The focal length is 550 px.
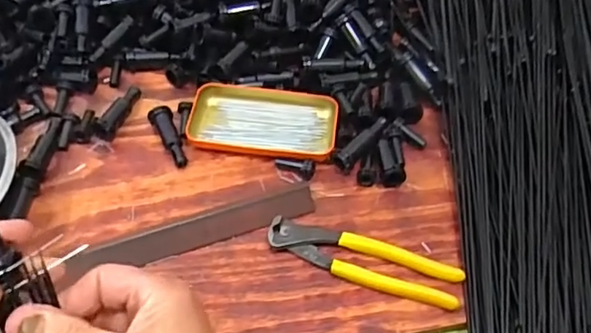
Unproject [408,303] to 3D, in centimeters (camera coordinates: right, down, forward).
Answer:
(9.4, 11.4, 45.9)

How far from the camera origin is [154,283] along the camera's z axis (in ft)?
0.979

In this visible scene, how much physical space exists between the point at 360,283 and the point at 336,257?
3.4 centimetres

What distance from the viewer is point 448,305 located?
0.452 m

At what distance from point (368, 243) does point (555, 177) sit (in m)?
0.179

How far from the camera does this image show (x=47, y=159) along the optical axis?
20.93 inches

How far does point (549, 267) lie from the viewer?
456mm

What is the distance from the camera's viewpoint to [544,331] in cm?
43.3

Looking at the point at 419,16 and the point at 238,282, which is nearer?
the point at 238,282

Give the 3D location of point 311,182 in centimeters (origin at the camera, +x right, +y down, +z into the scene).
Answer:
(1.6, 1.5, 53.1)

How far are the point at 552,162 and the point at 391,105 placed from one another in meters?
0.160

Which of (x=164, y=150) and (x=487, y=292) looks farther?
(x=164, y=150)

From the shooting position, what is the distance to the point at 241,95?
589 millimetres

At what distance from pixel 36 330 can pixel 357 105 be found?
379mm

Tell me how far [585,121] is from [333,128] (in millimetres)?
237

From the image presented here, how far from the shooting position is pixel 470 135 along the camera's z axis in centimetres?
52.8

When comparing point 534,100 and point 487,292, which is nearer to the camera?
point 487,292

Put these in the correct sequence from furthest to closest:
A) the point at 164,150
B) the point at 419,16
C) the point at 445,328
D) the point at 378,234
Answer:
the point at 419,16
the point at 164,150
the point at 378,234
the point at 445,328

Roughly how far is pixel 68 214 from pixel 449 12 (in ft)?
1.472

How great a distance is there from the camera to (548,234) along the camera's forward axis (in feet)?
1.540

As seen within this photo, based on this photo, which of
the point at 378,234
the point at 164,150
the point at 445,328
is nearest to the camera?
the point at 445,328

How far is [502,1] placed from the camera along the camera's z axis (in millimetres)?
611

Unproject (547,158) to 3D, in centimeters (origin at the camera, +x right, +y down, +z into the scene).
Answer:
(22.9, -0.7, 50.3)
